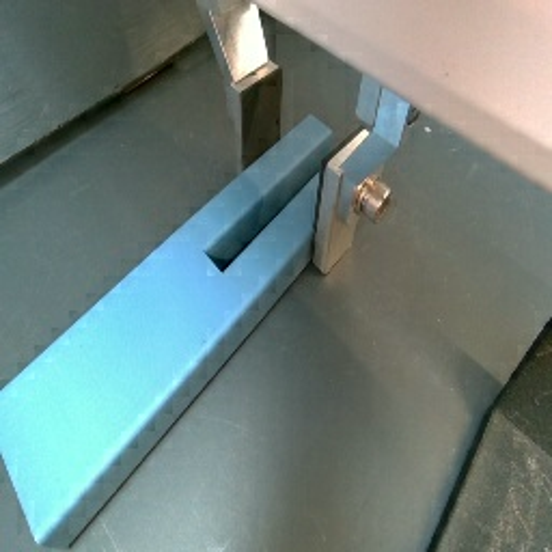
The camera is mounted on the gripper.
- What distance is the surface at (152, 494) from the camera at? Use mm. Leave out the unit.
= 104
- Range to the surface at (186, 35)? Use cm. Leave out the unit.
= 20.3
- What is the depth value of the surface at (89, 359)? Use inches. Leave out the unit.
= 4.3
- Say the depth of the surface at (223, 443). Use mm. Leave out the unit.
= 110
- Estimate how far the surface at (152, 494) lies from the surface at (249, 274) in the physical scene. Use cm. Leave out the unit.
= 6.3
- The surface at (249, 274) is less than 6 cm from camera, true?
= Nope
